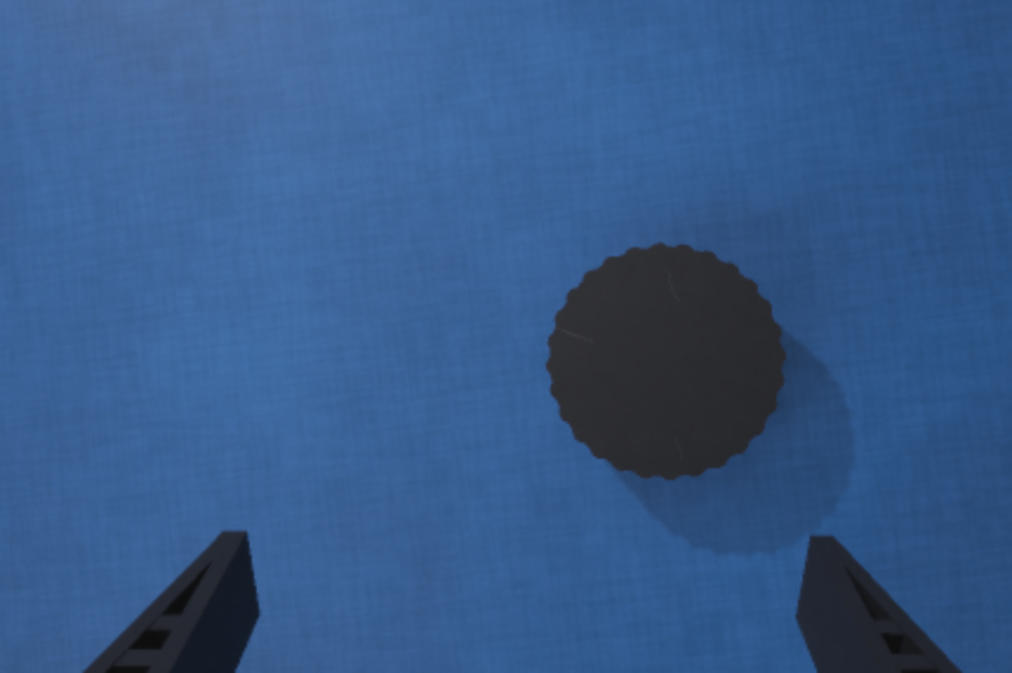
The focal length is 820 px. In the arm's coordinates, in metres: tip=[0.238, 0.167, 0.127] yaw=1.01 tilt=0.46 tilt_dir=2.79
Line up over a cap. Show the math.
Cap: at (664, 361)
Where the gripper would land: (571, 479)
Error right in the picture ≈ 0.021 m
Error up in the picture ≈ 0.029 m
Picture right, in the arm's axes = (cos(yaw), sin(yaw)) = (cos(1.01), sin(1.01)) = (0.532, 0.847)
Picture up, in the arm's axes = (-sin(yaw), cos(yaw)) = (-0.847, 0.532)
Move = error right × picture right + error up × picture up = 0.021 × (0.532, 0.847) + 0.029 × (-0.847, 0.532) = (-0.013, 0.033) m
New position = tip + move = (0.238, 0.167) + (-0.013, 0.033) = (0.225, 0.200) m
Length of the move = √((-0.013)² + 0.033²) = 0.035 m
Lined up before the move (within 0.02 m)? 0.035 ≥ 0.02, so no
